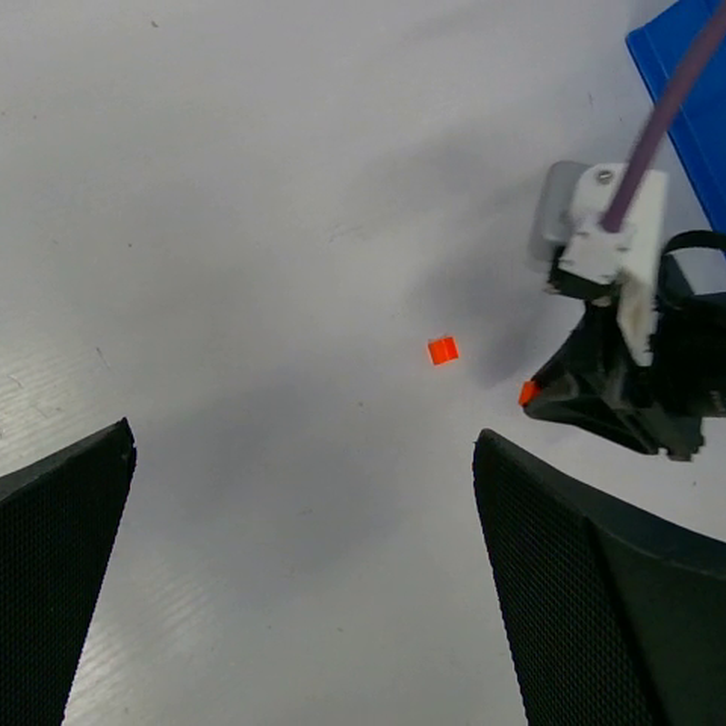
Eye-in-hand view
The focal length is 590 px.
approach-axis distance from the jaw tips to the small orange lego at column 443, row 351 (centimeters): 18.8
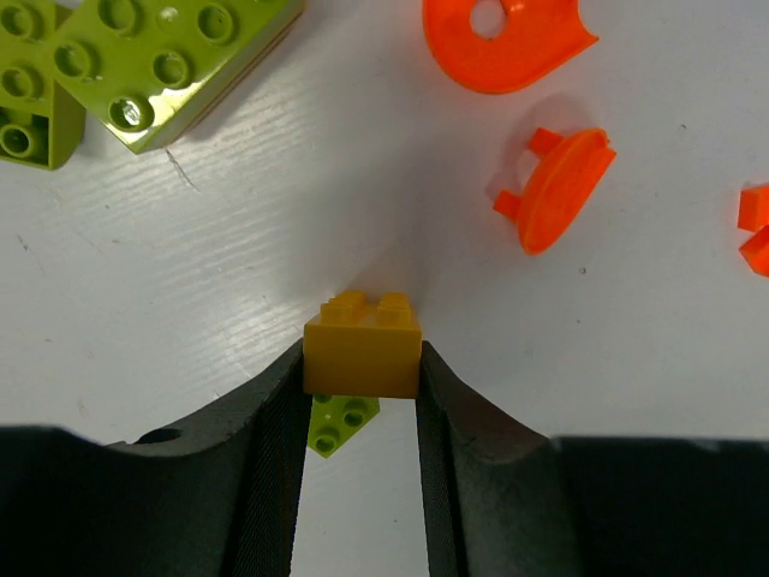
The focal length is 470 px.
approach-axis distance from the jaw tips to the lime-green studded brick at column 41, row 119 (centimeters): 4.8
